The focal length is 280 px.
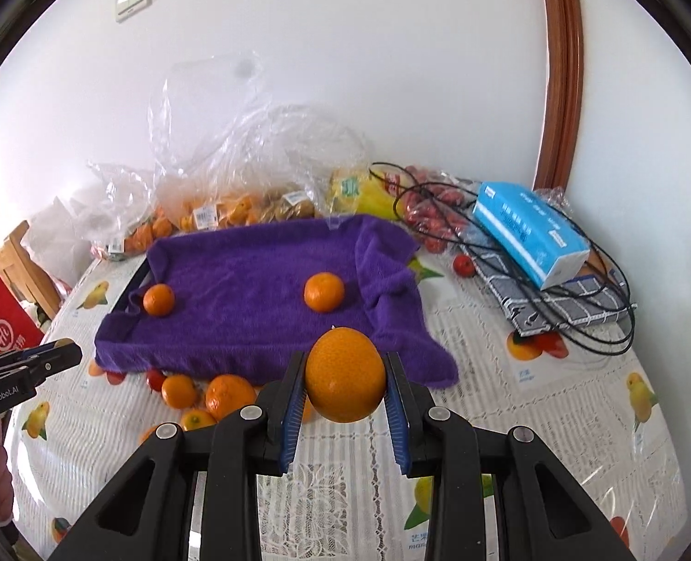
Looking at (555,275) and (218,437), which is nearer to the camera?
(218,437)

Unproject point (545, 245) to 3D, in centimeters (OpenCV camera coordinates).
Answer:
(21.9, -4.0, 25.4)

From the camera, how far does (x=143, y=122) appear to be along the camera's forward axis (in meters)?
0.391

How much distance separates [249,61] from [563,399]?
0.538 metres

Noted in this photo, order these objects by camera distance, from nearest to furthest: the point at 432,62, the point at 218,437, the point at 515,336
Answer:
the point at 218,437 < the point at 515,336 < the point at 432,62

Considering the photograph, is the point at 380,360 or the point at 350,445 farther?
the point at 350,445

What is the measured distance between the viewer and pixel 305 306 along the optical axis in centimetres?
29.6

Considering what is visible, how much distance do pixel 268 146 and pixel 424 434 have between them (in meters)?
0.358

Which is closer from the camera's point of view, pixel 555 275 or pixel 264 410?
pixel 264 410

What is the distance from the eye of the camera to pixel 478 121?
16.80 inches

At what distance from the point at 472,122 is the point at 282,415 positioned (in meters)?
0.548

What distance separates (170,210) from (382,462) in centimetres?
45.5

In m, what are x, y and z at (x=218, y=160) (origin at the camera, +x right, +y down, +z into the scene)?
(-0.174, -0.166, 0.338)

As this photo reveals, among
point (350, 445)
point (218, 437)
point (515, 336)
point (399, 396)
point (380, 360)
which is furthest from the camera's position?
point (515, 336)

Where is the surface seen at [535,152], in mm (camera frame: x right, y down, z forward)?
(394, -270, 452)

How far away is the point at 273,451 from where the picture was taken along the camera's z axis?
0.064 m

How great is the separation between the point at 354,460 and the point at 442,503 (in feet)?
0.534

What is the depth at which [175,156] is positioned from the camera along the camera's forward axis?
0.811 ft

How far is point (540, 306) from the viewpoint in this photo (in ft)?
0.822

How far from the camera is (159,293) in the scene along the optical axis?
0.927ft

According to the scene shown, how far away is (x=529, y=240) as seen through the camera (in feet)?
0.909

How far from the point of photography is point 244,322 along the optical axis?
0.931ft

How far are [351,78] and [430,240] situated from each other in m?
0.304
